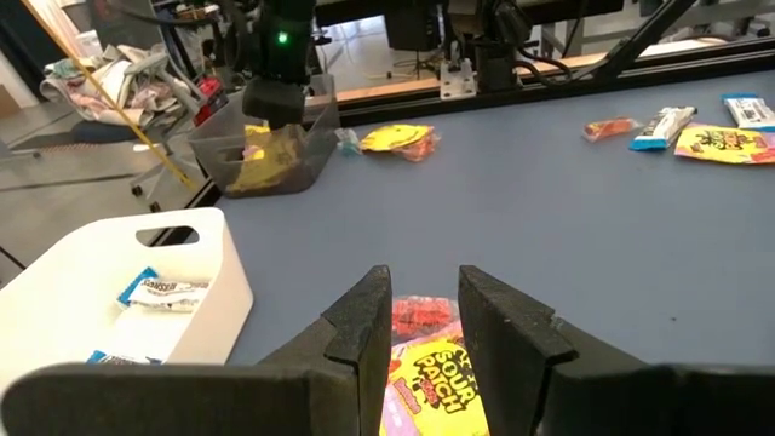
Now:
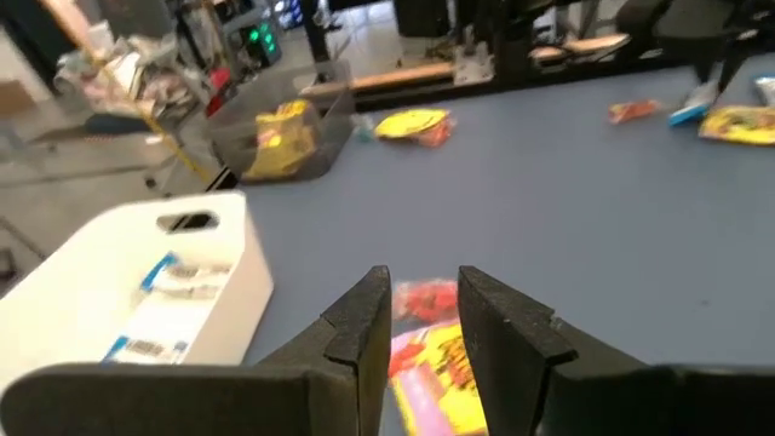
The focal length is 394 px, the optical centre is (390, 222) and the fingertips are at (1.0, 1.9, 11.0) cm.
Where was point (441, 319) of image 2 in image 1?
[418, 334]
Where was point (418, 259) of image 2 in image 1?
[398, 274]
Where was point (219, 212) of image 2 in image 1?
[199, 227]
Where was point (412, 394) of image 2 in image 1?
[387, 410]
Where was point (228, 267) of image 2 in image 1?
[207, 281]
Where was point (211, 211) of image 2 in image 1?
[191, 226]
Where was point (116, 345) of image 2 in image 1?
[91, 361]
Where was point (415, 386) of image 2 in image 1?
[390, 403]
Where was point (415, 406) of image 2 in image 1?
[390, 422]
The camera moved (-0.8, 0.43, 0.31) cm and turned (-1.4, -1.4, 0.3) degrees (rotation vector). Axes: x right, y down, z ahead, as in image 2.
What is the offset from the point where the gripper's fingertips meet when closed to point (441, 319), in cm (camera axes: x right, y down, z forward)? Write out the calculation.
Same point in image 1: (418, 334)
Lens distortion: small
With the camera's turn undone = (418, 334) rotated by (1.4, 1.4, -0.3) degrees = (428, 324)
Shift in x = 428 - 441 = -13 px
Pixels from centre = 428 - 390 = 38 px
Depth = (focal length × move right - pixels from centre × move ahead) / shift = (394 × (-0.8) - 38 × 0.31) / (-13) = (-315.2 - 11.78) / (-13) = -326.98 / (-13) = 25.2 cm
Right of the camera = (x - centre x) × depth / focal length = (441 - 390) × 25.2 / 394 = 3.3 cm
Down from the camera = (y - centre y) × depth / focal length = (319 - 222) × 25.2 / 394 = 6.2 cm
Offset = (right, down, depth) - fingertips = (3.3, 6.2, 25.2) - (1.0, 1.9, 11.0) = (2.3, 4.3, 14.2) cm
Would the fingertips close on that exact spot? no
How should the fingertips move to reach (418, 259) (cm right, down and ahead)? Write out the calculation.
Same point in image 1: (398, 274)
Lens distortion: small
With the camera's turn undone = (398, 274) rotated by (1.4, 1.4, -0.3) degrees = (408, 264)
Shift in x = 408 - 418 = -10 px
Pixels from centre = 408 - 390 = 18 px
Depth = (focal length × move right - pixels from centre × move ahead) / shift = (394 × (-0.8) - 18 × 0.31) / (-10) = (-315.2 - 5.58) / (-10) = -320.78 / (-10) = 32.1 cm
Right of the camera = (x - centre x) × depth / focal length = (418 - 390) × 32.1 / 394 = 2.3 cm
Down from the camera = (y - centre y) × depth / focal length = (259 - 222) × 32.1 / 394 = 3.0 cm
Offset = (right, down, depth) - fingertips = (2.3, 3.0, 32.1) - (1.0, 1.9, 11.0) = (1.3, 1.1, 21.1) cm
Would the fingertips close on that exact spot? no
